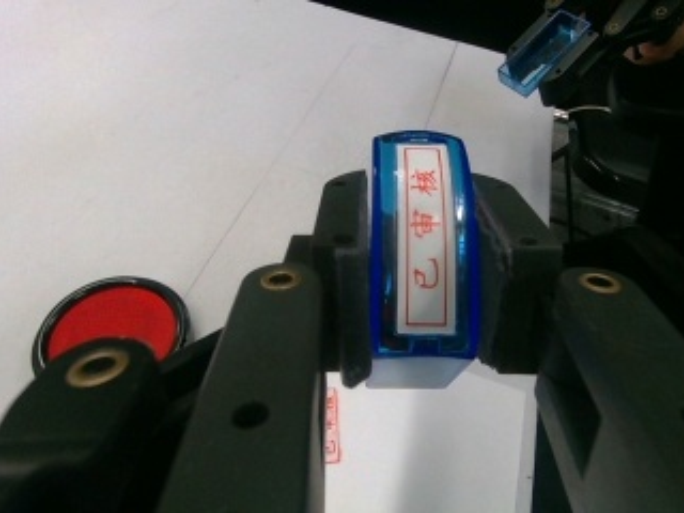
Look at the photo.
### Let me know whether point <426, 454> is farther from the camera than 4 in.
yes

### Find the depth of point <65, 24>.
approx. 16.4 in

### how about point <661, 163>, is it farther than 30 in from the camera
no

### Find the distance between the blue stamp located at <422, 182> and the camera.
approx. 3.5 in

### Under 50 in from the camera, point <576, 161>?
yes

